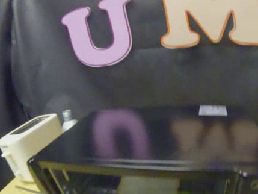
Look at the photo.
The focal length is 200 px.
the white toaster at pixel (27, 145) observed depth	50.7cm
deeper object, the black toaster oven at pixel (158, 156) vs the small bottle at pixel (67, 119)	the small bottle
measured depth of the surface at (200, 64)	60.5cm
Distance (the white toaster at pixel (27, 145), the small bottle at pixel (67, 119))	14.9cm
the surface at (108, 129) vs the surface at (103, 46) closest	the surface at (108, 129)
